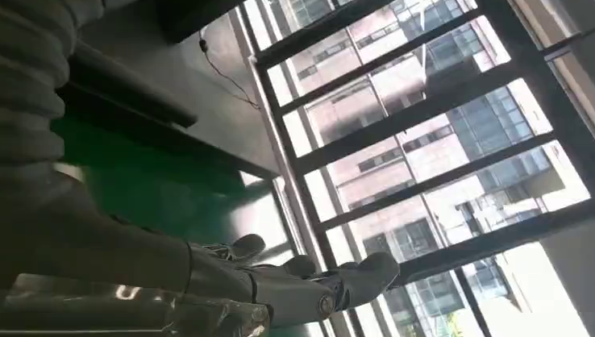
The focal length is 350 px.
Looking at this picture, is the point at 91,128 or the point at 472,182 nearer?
the point at 91,128

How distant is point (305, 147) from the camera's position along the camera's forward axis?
3.577m

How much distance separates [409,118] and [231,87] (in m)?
2.646

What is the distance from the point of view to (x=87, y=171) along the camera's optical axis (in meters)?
0.424

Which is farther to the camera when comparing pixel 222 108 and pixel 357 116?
pixel 357 116

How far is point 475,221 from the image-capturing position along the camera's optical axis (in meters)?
2.899

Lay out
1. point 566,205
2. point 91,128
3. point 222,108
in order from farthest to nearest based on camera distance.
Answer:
point 566,205 → point 222,108 → point 91,128

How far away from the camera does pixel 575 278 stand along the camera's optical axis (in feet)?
8.443

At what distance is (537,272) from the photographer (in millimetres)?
2712

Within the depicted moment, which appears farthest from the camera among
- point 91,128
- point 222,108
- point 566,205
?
point 566,205

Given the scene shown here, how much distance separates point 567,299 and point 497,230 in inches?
28.19

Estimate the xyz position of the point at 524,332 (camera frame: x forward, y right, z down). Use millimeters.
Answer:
(2680, 1791, 1297)

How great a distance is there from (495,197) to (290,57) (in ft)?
8.142

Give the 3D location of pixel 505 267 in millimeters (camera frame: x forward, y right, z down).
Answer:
(2818, 1712, 816)

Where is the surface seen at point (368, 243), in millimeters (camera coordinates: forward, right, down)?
(3195, 650, 688)

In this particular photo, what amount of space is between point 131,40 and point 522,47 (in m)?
3.328

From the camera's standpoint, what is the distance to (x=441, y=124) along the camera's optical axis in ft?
10.234

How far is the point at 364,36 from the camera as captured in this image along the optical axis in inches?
141.91

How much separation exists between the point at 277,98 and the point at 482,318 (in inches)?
111.74

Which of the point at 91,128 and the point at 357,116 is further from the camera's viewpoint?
the point at 357,116

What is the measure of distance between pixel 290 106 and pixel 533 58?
2.215 meters

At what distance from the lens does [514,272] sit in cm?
278.4

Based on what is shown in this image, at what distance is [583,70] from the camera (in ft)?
8.824
